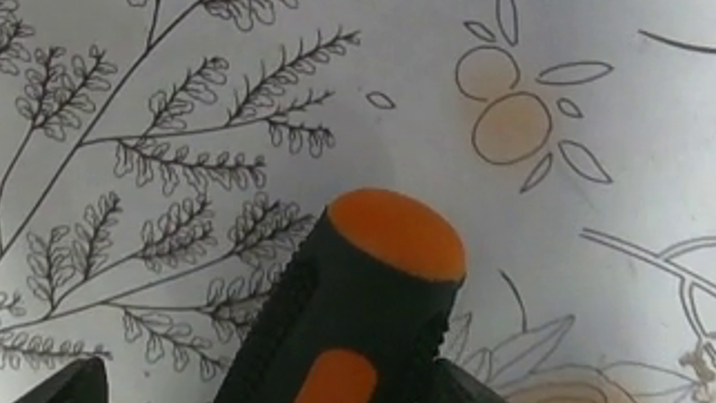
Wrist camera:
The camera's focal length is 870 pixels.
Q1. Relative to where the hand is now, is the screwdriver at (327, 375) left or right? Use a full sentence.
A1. In the photo, the screwdriver at (327, 375) is found to the right of the gripper.

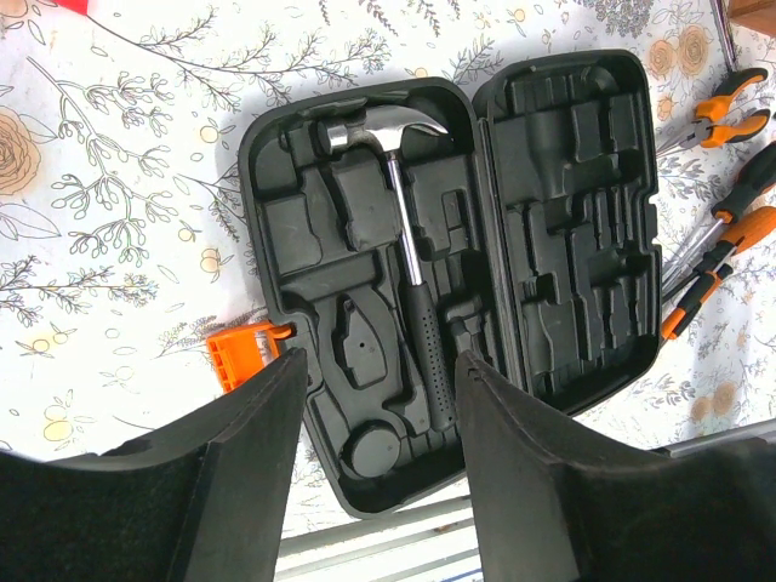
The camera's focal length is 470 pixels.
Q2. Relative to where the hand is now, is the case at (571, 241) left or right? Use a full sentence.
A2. In the photo, the case at (571, 241) is found to the right of the gripper.

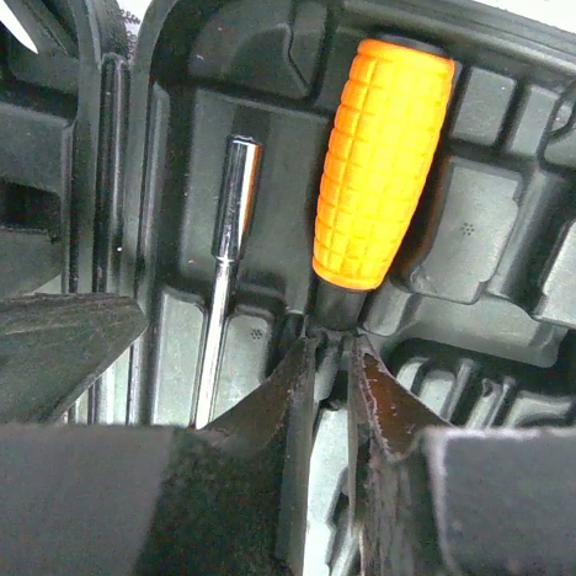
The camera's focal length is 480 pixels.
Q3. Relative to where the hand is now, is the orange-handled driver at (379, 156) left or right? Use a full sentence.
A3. In the photo, the orange-handled driver at (379, 156) is found to the right of the gripper.

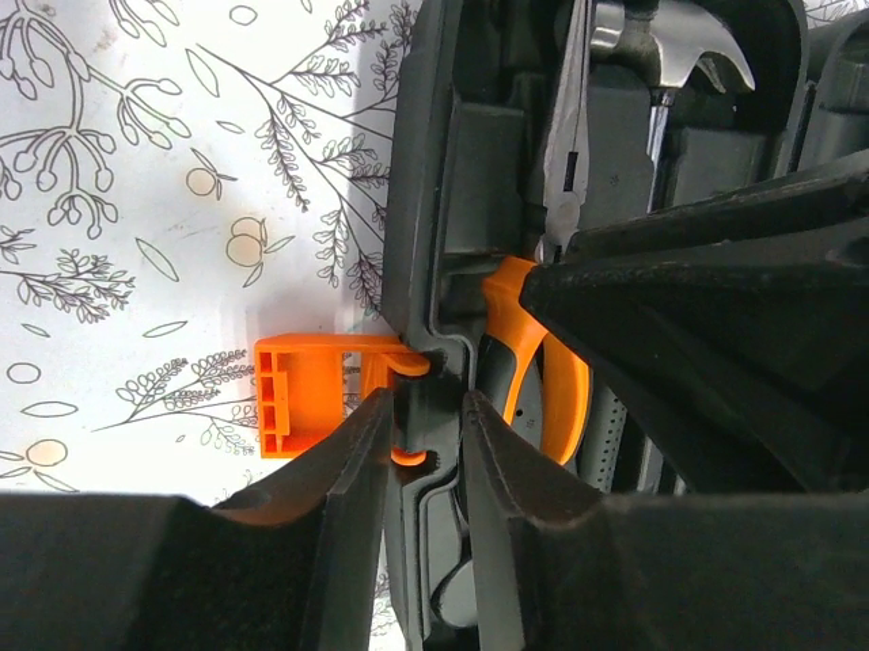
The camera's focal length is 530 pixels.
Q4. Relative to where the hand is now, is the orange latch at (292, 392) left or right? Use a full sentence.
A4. In the photo, the orange latch at (292, 392) is found to the left of the gripper.

